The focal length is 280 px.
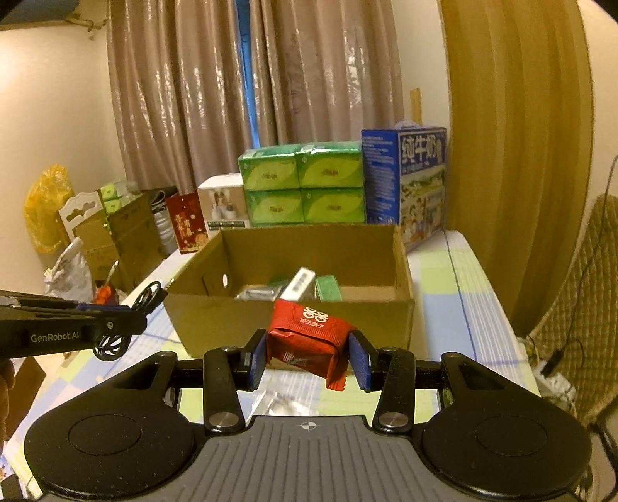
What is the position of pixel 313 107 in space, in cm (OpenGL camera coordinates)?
(3.1, 81.5, -132.9)

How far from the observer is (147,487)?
33 millimetres

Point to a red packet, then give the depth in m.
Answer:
(309,336), 0.129 m

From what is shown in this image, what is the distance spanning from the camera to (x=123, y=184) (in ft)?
4.251

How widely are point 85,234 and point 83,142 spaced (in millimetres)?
907

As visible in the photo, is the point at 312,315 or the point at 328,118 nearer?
the point at 312,315

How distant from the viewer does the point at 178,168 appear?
156.3cm

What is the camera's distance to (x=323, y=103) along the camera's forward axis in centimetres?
133.3

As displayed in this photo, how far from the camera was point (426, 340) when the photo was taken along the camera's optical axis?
405 millimetres

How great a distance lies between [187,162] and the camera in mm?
1573

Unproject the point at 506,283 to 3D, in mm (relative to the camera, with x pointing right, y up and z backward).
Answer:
(628, -53, -750)

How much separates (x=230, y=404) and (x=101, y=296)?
1275 mm

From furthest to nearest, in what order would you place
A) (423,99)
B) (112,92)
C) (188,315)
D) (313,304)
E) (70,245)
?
(112,92), (70,245), (423,99), (188,315), (313,304)

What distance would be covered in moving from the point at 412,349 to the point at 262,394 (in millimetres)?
225

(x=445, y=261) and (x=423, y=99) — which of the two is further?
(x=423, y=99)

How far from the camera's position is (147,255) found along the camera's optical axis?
1341mm

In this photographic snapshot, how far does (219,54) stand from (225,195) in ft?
3.895

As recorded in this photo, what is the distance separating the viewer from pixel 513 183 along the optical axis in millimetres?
603
